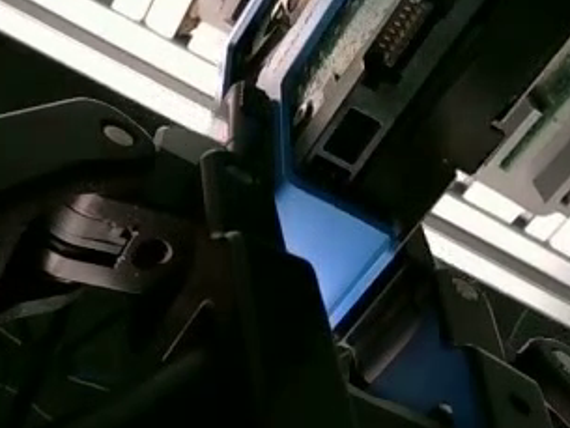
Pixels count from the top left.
camera to pixel (x=455, y=356) distance pls
Give it in centimetres.
=> 11.0 centimeters from the camera.
How far into the scene is pixel (x=535, y=277), counting from the camera in centimetres?
=> Roughly 41.2 centimeters.
I'd like the distance from the camera to pixel (x=251, y=266). Give it in centimetres.
=> Somewhere near 9.4 centimeters.
Distance from camera to pixel (x=10, y=55) minus distance to pixel (x=217, y=208): what is it in centimetres?
=> The gap is 109.2 centimeters.
Where along the depth axis is pixel (x=73, y=191), counting from the camera in centimetres?
=> Maybe 9.9 centimeters.
Checking: how far is pixel (x=217, y=208) from pixel (x=73, y=191) in centimetres?
=> 2.1 centimeters or so.
